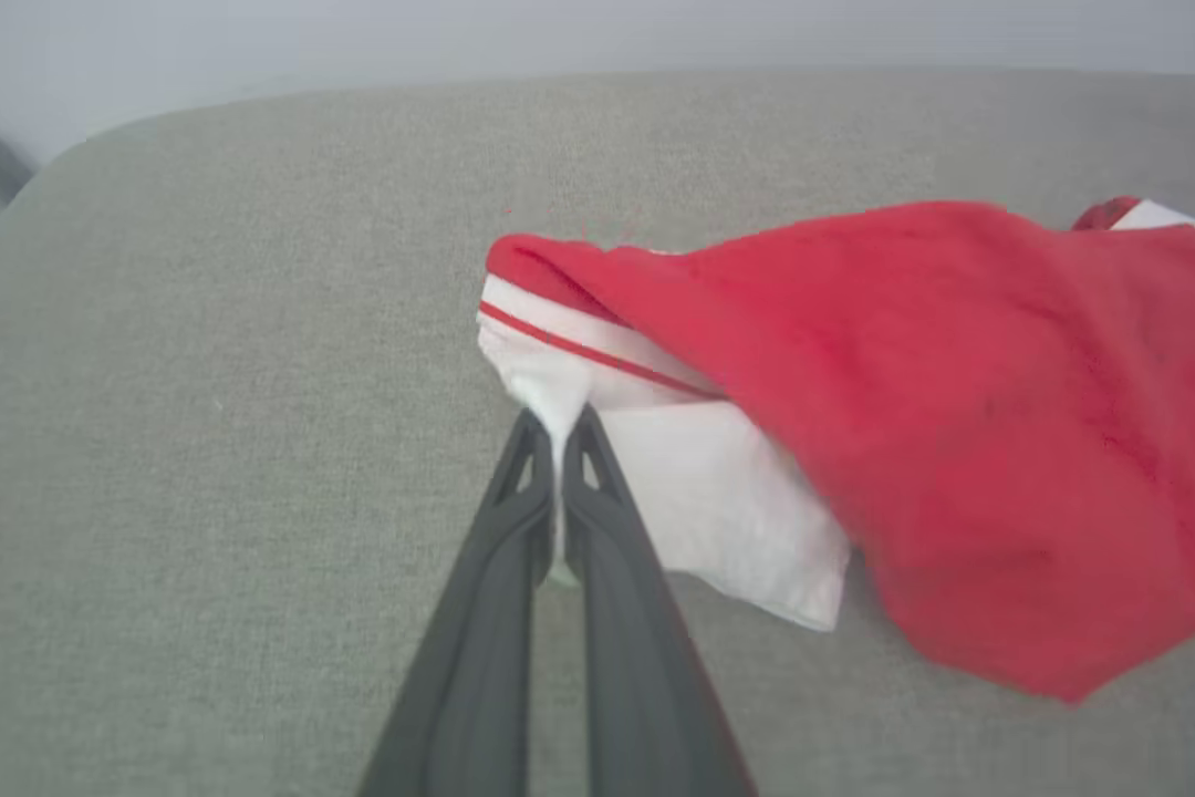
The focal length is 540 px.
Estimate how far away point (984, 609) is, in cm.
14.6
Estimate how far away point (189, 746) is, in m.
0.157
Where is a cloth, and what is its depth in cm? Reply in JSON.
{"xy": [980, 421], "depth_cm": 13.8}
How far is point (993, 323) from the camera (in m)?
0.150
